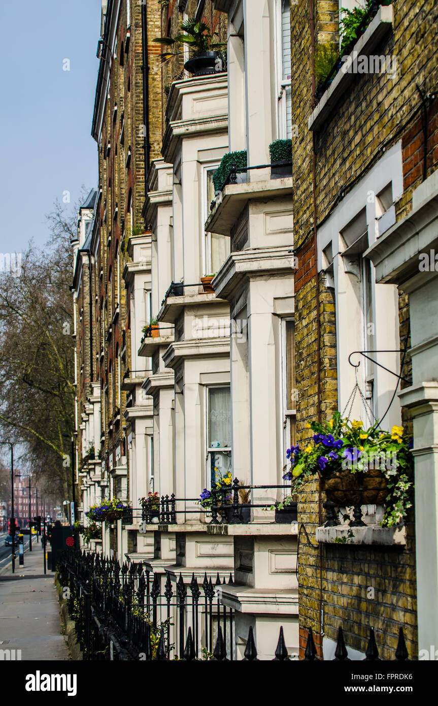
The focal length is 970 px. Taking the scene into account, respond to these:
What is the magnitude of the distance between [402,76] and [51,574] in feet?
173

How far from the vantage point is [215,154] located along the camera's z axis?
1434 cm

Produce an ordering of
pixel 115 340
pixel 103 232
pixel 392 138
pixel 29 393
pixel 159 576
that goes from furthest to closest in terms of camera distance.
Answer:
1. pixel 29 393
2. pixel 103 232
3. pixel 115 340
4. pixel 159 576
5. pixel 392 138

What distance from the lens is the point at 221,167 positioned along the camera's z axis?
10.6 metres

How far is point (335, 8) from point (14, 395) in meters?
57.0

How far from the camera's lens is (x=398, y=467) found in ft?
17.4

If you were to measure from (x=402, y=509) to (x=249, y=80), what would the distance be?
600cm

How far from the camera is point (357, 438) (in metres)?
5.57

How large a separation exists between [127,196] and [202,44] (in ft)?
49.1

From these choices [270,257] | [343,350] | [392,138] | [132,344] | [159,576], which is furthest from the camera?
[132,344]

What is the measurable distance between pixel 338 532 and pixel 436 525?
178 cm

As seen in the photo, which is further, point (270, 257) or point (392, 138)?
point (270, 257)

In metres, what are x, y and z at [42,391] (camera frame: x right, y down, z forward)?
(-11.82, 2.60, 65.00)

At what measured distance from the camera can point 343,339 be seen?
6926mm

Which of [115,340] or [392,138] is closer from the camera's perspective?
[392,138]

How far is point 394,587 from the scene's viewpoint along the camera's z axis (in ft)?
18.4

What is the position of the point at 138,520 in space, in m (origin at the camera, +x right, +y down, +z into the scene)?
(-1.94, 4.06, 23.53)

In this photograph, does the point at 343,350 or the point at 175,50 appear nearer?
the point at 343,350

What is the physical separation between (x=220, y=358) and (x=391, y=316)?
26.2 feet

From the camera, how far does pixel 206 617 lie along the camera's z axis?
9.82 meters

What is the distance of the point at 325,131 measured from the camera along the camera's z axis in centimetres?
741

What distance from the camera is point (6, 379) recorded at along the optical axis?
202 ft

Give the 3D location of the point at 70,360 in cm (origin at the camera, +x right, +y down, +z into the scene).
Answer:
(-1016, 50, 6662)
